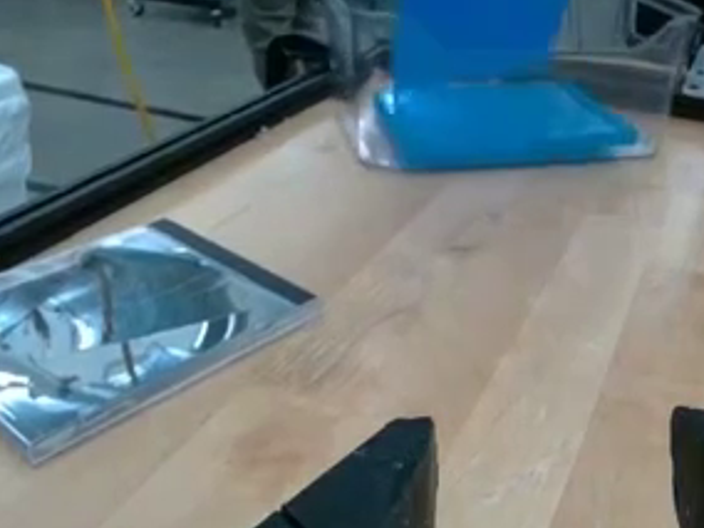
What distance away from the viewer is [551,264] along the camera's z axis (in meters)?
0.436

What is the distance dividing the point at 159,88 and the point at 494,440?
10.724 feet

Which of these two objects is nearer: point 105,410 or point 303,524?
point 303,524

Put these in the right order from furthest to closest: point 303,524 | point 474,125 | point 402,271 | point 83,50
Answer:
point 83,50 > point 474,125 > point 402,271 > point 303,524

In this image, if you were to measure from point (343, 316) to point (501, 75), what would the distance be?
0.821 ft

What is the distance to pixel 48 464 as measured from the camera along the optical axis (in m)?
0.299

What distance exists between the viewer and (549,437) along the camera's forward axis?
0.306 m

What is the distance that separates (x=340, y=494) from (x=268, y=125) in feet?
1.861

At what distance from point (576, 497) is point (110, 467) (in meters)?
0.165

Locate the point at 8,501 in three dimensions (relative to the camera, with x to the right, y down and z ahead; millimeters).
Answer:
(-111, 78, 279)

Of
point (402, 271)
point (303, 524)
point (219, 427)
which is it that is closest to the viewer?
point (303, 524)

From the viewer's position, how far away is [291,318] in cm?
38.1

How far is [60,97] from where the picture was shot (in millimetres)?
3270

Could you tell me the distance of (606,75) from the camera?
1.855 feet

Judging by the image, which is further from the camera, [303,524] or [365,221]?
[365,221]

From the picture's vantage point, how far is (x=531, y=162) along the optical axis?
0.560 metres

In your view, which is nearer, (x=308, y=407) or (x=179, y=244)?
(x=308, y=407)

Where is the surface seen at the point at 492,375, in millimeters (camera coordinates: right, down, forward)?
(62, 49, 344)

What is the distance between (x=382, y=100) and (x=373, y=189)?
0.072 meters

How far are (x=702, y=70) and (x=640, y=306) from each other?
15.56 inches

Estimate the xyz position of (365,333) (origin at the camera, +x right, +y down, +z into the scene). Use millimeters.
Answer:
(8, 32, 377)

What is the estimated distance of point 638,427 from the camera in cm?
30.9

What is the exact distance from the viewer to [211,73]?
3557mm
